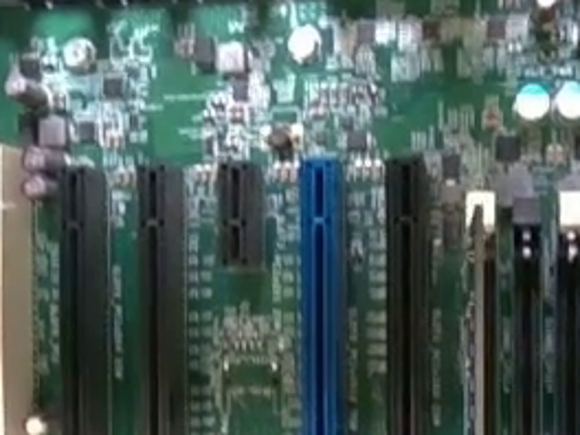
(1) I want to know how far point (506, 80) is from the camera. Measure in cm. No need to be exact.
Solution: 21 cm
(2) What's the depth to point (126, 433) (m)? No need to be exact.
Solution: 0.22 m
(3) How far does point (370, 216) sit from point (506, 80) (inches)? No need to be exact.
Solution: 2 in
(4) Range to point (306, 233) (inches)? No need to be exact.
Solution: 8 in
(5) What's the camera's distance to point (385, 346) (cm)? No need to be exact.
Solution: 21 cm
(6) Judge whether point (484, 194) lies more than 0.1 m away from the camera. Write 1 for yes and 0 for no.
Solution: 1
